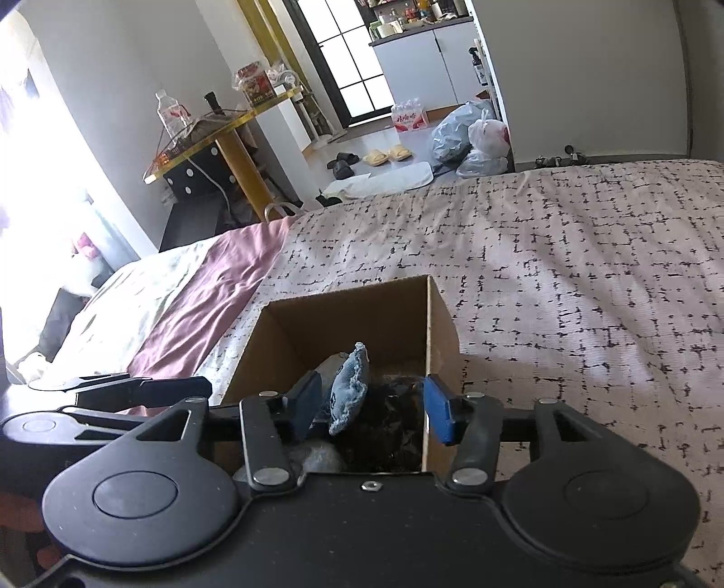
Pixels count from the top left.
what is distance of point (600, 161) to the camera
Use a full sentence.
Point (600, 161) has a depth from the camera of 43.8 inches.

Guess how far point (319, 179) is from the lens. Use a full sentence.
The distance between the lens and point (319, 179) is 85.2 inches.

If you measured from the camera, would point (458, 192) or point (432, 454) be closer? Use a full sentence.
Of point (458, 192) and point (432, 454), the shallower in depth is point (432, 454).

Find the difference in distance from the camera, point (134, 66) versus point (454, 332). Use a full sentence.
The front-to-back separation from point (454, 332) back to point (134, 66) is 33.5 inches.

the depth at point (624, 191)? Use a full sentence.
The image puts point (624, 191) at a depth of 14.5 inches.

Calculate the distance from point (432, 454) to point (134, 66). Use a full sentence.
A straight line from point (432, 454) to point (134, 66) would be 81.4 inches long.

Checking: how far is point (458, 192) from point (319, 179)? Use a full sentence.
As the crow flies, point (458, 192) to point (319, 179) is 71.9 inches.

